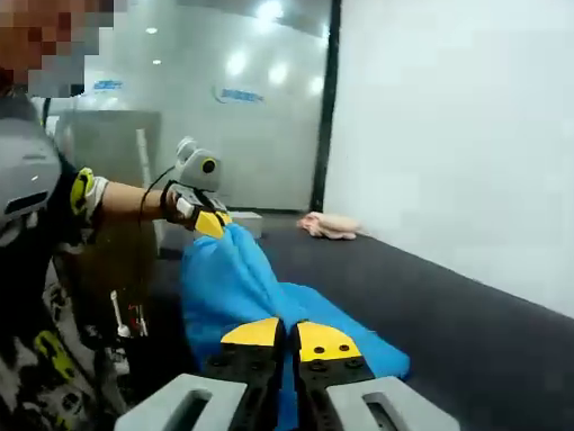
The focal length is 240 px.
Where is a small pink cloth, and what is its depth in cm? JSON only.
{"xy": [331, 226], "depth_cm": 76.6}
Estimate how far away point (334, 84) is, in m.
1.080
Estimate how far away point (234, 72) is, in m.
0.907
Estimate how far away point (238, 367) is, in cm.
6.7
